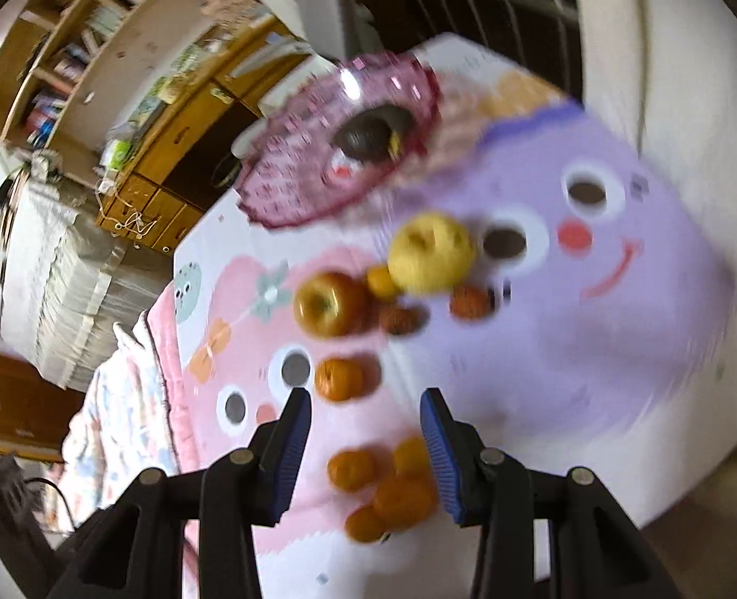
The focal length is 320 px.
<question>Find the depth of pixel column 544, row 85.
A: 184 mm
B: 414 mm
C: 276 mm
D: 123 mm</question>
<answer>C</answer>
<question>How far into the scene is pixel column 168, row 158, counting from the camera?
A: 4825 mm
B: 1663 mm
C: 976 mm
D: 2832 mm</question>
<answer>C</answer>
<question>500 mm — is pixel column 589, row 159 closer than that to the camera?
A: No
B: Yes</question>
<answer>B</answer>
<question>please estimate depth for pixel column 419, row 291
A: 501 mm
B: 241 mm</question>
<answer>B</answer>
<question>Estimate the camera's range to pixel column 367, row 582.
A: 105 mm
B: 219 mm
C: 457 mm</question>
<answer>B</answer>
